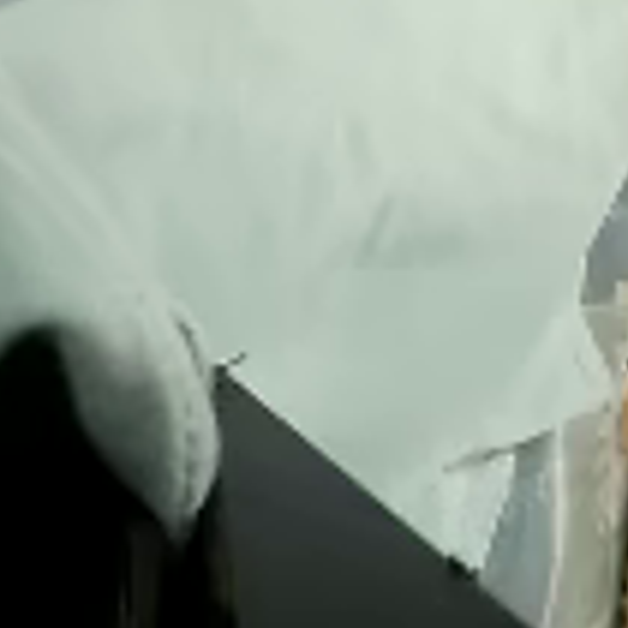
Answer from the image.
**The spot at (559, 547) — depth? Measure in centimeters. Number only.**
65.0

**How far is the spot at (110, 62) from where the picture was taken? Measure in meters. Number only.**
0.279

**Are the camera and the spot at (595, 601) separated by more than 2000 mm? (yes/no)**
No

